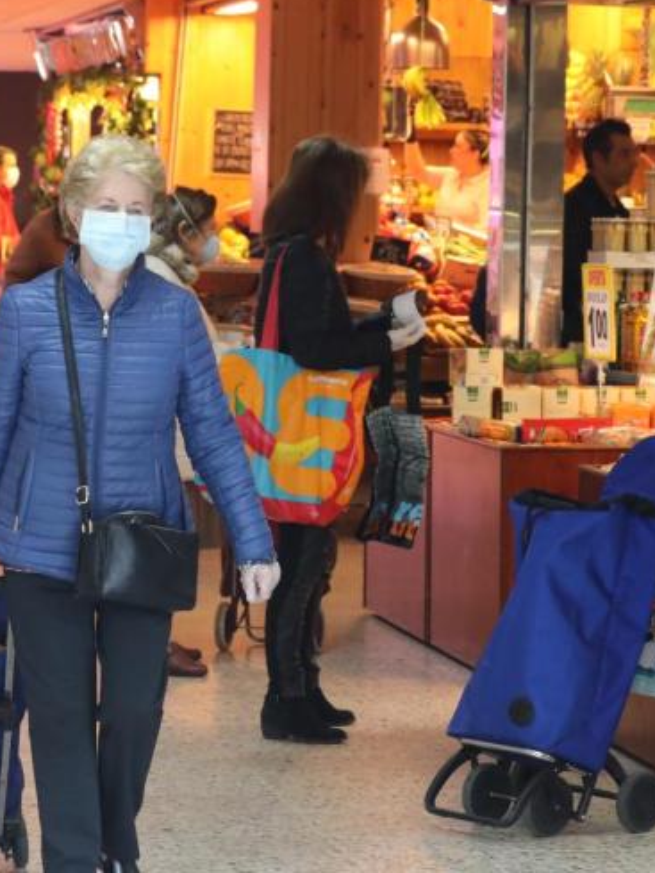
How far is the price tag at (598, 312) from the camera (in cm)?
822.7
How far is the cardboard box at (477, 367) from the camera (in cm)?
765.6
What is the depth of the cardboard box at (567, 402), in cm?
750.0
